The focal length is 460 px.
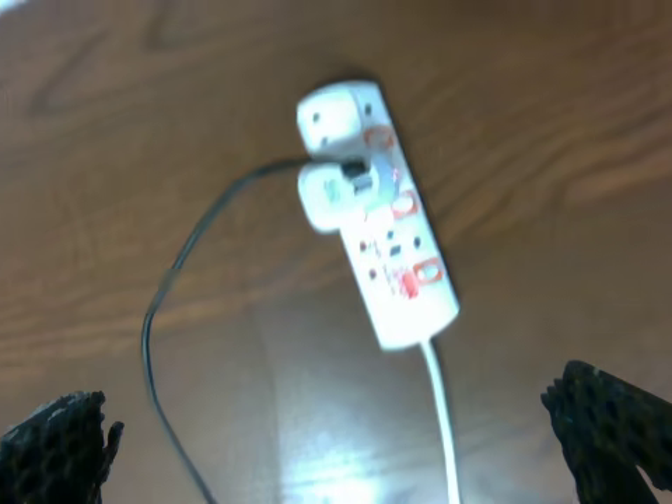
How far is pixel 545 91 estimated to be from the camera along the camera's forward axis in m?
0.365

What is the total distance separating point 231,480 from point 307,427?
0.087m

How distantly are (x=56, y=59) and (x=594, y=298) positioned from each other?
0.520 metres

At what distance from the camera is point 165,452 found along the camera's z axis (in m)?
0.406

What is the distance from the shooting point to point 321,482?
38.8cm

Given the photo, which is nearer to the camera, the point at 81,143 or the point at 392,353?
the point at 392,353

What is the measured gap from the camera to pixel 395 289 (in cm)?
35.4

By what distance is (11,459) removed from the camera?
6.8 centimetres

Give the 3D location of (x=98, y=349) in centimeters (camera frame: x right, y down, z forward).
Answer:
(-22.4, 9.2, 41.4)

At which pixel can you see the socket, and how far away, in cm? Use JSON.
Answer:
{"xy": [378, 230], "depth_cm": 35.4}

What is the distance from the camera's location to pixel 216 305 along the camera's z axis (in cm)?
39.9

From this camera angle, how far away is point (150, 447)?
0.409 meters

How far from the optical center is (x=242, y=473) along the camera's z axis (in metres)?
0.397

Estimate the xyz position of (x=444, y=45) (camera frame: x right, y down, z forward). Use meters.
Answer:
(0.088, -0.168, 0.373)

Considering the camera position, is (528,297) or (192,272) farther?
(192,272)

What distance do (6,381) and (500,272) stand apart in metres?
0.474
